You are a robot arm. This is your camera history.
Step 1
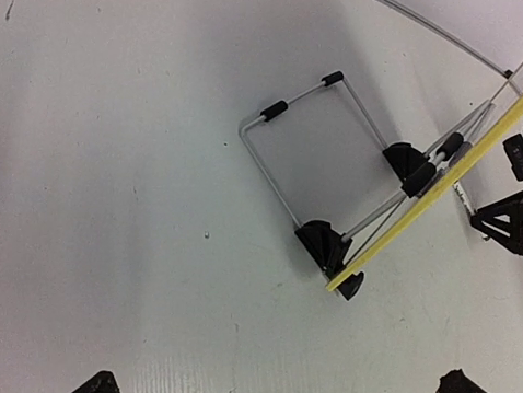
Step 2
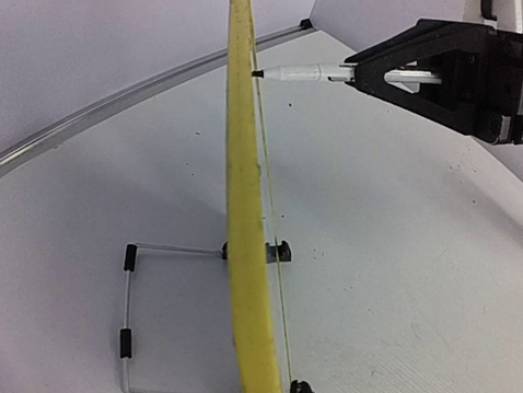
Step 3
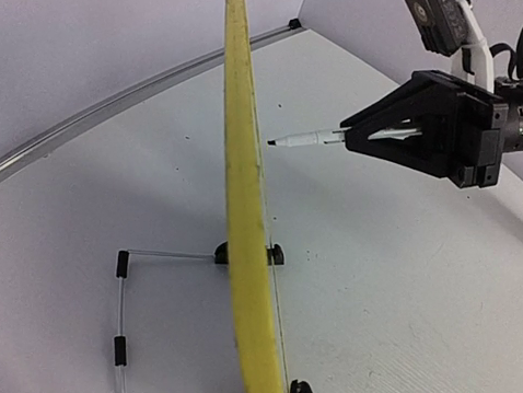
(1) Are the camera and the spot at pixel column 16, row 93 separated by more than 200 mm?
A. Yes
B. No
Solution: A.
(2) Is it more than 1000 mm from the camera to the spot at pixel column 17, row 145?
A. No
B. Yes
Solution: A.
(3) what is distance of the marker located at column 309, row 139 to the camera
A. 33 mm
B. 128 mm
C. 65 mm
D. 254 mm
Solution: D.
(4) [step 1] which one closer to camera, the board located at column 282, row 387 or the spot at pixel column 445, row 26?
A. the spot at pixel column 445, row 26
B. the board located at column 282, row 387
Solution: B.
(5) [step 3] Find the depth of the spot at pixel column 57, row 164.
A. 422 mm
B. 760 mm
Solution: A.
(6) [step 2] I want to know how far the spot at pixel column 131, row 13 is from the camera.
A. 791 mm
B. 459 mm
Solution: B.
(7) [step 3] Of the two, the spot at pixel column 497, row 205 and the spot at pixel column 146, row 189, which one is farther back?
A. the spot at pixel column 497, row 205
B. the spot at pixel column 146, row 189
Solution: A.
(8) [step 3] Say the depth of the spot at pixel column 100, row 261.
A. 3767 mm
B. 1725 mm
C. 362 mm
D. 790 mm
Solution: C.
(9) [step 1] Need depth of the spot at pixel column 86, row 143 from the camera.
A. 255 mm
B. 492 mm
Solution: A.
